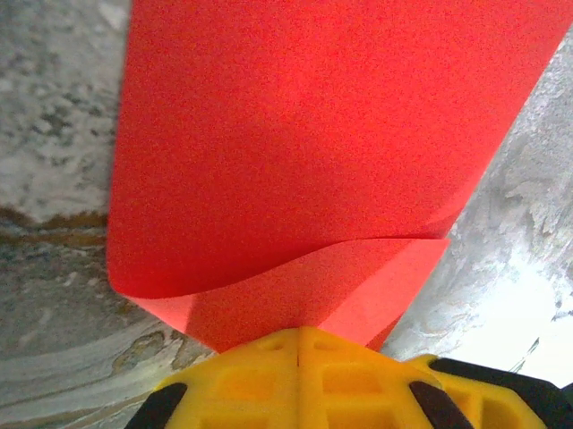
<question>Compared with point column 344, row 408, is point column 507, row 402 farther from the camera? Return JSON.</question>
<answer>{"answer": true}</answer>
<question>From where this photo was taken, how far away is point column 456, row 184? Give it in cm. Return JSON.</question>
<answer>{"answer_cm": 10.4}</answer>
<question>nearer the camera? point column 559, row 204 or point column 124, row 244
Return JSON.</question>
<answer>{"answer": "point column 124, row 244"}</answer>
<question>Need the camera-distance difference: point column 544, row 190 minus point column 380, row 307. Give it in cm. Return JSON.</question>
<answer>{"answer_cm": 5.4}</answer>
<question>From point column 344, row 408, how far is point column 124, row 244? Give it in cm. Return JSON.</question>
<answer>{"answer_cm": 4.3}</answer>
